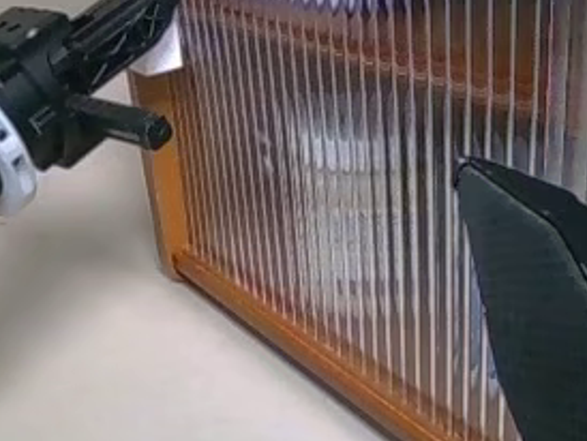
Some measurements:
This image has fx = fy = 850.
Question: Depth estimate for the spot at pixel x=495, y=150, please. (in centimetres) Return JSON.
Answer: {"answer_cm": 25.9}

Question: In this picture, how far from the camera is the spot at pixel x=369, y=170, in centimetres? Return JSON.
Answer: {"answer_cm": 31.0}

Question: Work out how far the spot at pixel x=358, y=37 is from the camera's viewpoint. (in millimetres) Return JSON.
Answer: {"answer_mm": 284}

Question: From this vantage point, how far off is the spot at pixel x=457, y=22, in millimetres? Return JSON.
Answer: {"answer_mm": 249}

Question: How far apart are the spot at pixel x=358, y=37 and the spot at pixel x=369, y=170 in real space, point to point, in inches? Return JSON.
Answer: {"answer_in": 2.0}

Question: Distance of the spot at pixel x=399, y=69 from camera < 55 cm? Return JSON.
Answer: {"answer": true}

